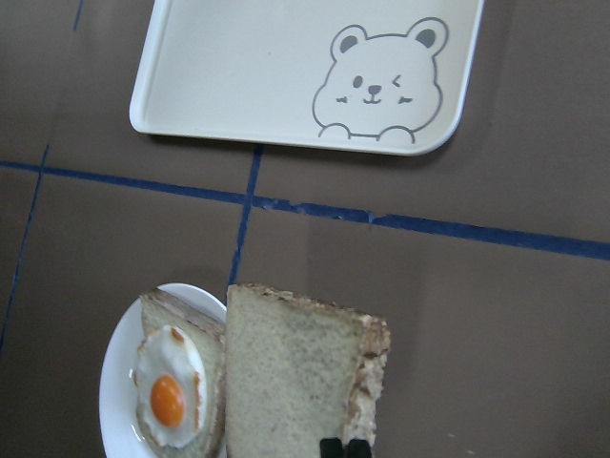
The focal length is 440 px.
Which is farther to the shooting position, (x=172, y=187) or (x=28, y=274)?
(x=28, y=274)

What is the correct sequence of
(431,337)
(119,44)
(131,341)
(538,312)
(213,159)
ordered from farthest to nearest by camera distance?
(119,44) > (213,159) > (131,341) > (431,337) > (538,312)

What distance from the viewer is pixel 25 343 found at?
57.6cm

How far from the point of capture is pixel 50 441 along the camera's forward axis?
0.513 m

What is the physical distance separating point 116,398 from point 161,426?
75mm

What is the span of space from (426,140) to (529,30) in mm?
100

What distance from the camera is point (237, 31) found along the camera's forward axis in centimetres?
46.2

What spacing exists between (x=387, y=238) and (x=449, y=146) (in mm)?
80

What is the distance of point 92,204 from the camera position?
1.795ft

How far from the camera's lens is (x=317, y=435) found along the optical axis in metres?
0.164

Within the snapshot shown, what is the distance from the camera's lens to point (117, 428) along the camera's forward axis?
1.343ft

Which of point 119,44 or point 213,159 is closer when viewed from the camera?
point 213,159

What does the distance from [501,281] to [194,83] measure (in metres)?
0.369

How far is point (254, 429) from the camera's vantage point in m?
0.192

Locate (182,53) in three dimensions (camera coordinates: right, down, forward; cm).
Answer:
(-14.1, -19.9, 50.4)

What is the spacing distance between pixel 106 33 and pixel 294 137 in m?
0.386

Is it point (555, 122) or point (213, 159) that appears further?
point (213, 159)

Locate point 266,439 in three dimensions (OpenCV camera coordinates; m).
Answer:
(-0.017, 0.089, 0.186)

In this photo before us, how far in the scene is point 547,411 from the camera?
0.260 m

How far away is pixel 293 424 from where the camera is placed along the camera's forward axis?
0.573 ft

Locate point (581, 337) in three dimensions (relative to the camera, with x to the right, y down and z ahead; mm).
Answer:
(162, 64, 258)

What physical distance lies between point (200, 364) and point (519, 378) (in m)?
0.227

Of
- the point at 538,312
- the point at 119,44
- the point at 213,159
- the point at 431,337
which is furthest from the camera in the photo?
the point at 119,44
